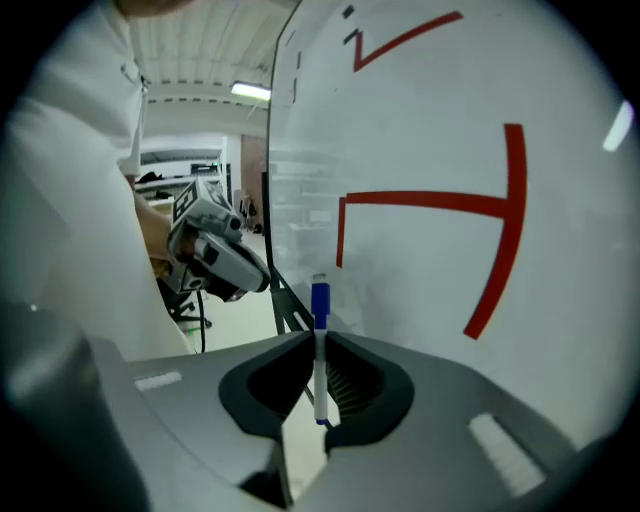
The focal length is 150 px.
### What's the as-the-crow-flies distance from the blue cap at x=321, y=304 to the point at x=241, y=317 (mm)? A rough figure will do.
Approximately 1591 millimeters.

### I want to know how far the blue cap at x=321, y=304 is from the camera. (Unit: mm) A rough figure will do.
That's 119 millimeters.

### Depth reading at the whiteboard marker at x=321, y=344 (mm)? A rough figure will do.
I'd estimate 109 millimeters.

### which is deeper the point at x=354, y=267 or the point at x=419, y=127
The point at x=354, y=267.

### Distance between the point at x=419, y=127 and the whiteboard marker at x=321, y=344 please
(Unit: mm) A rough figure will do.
Straight line: 174 millimeters.

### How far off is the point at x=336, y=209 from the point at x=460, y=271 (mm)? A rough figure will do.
It comes to 132 millimeters.

